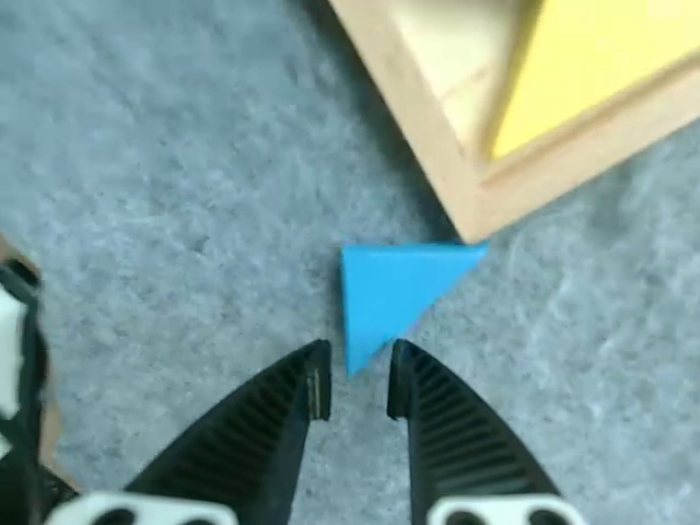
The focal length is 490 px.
Of the surface at 407,146 and the surface at 467,482, the one in front from the camera's view is the surface at 467,482.
The distance between the lens and the small blue triangle at 387,286 is 5 inches.
The surface at 304,418 appears at a camera distance of 4 inches.
